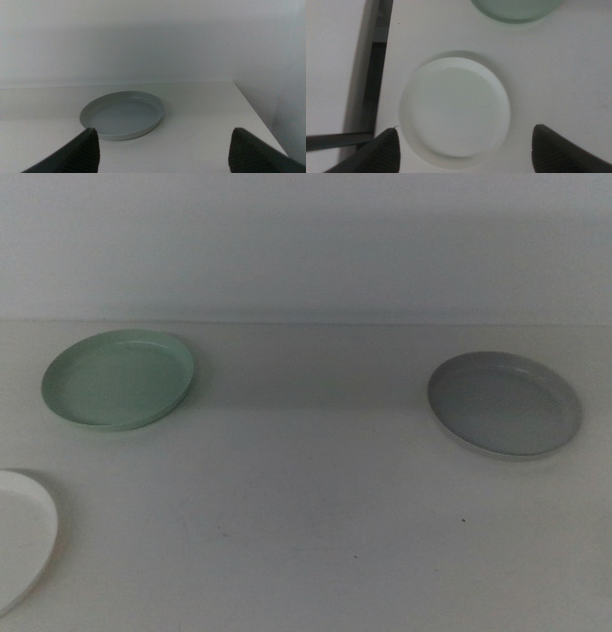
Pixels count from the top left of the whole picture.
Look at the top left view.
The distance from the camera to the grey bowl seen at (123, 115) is 49 cm.
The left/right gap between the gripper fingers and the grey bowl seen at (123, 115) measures 8 cm to the left.
